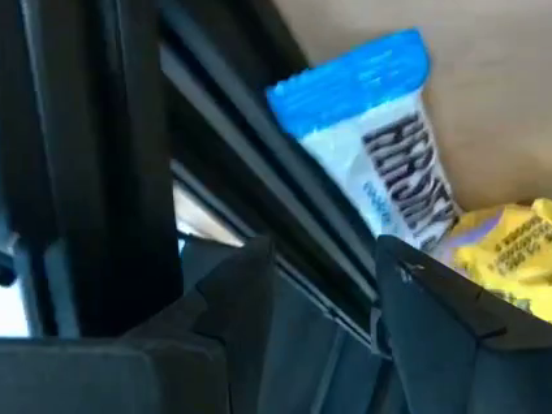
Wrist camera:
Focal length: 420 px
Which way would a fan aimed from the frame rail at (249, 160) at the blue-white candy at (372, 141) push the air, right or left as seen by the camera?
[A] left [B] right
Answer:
B
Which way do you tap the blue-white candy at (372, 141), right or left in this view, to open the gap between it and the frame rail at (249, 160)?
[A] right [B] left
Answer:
A
